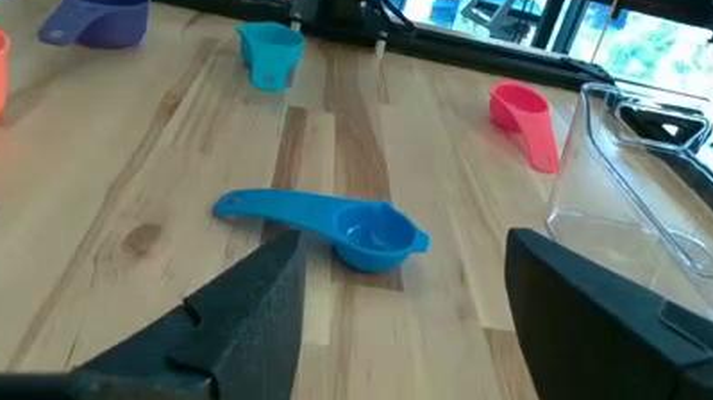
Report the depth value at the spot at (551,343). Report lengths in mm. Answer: 88 mm
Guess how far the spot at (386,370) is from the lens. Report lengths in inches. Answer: 11.6 in
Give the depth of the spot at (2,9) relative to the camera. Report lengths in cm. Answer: 56.2 cm
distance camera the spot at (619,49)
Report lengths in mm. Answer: 3186 mm
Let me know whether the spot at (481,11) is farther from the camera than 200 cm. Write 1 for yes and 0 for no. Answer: 1
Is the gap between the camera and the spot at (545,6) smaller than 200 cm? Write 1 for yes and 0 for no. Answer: 0
